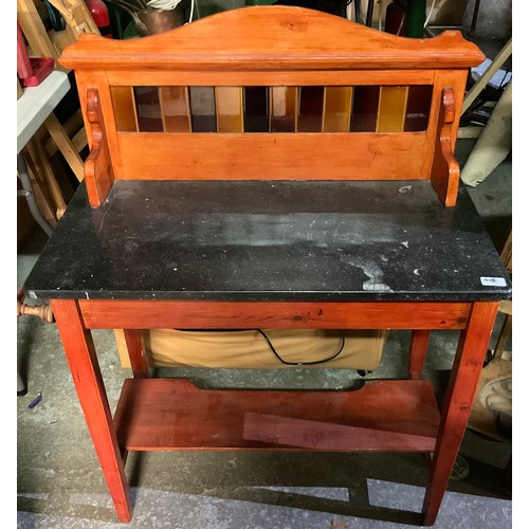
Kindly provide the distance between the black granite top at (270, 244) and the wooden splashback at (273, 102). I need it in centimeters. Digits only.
32.4

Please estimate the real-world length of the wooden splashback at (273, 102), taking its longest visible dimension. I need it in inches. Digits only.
32.1

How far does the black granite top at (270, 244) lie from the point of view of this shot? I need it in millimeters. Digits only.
1787

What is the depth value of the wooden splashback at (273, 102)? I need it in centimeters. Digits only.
187.7

